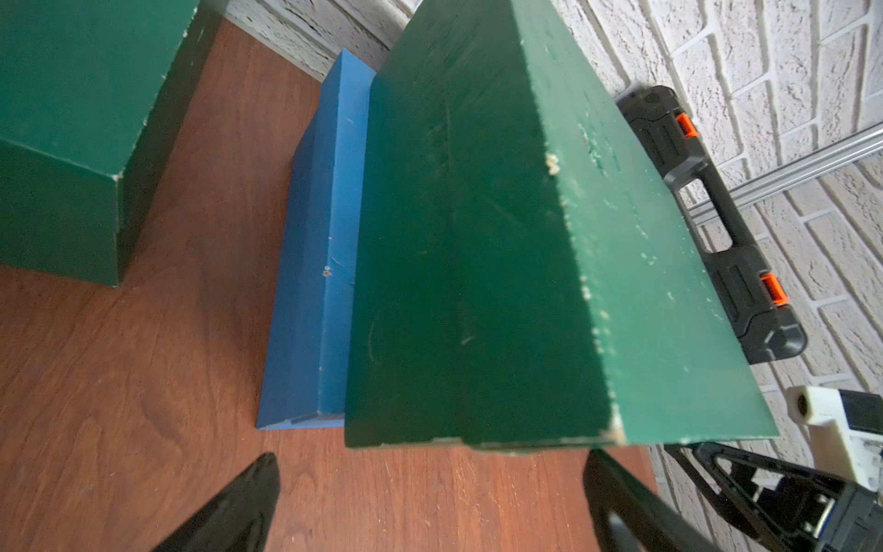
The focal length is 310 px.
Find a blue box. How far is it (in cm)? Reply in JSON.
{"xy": [308, 347], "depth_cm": 16.4}
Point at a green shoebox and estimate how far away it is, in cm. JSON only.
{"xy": [99, 62], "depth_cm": 12.8}
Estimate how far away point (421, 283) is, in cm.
12.2
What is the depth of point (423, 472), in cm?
29.3
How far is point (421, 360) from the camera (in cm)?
11.2
